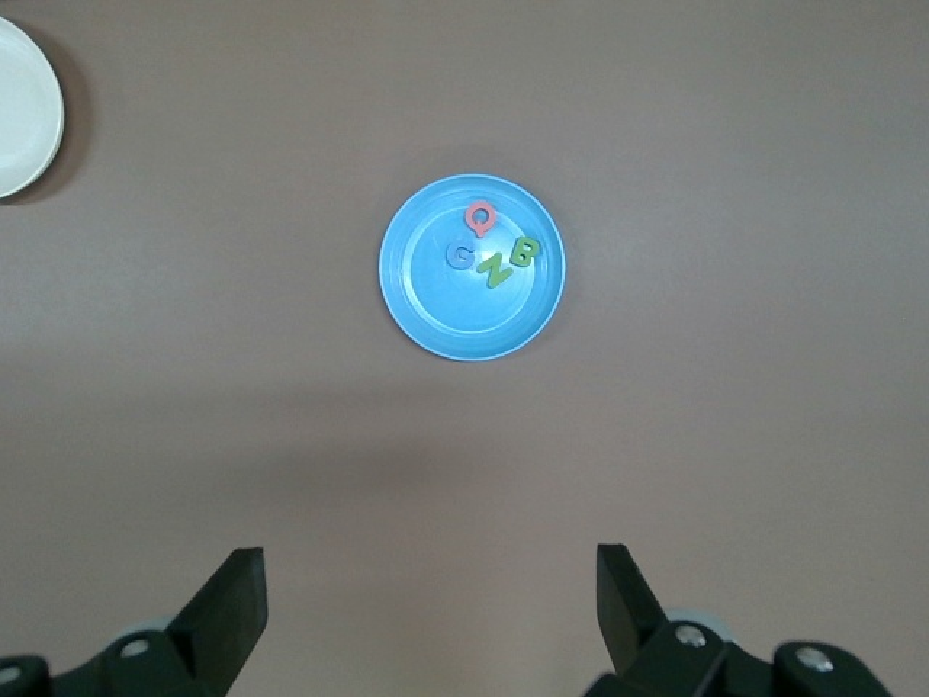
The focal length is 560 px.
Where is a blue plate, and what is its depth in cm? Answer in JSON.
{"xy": [472, 253], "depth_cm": 61.4}
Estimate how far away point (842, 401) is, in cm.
62.6
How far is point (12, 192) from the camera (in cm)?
60.2
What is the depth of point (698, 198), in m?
0.61
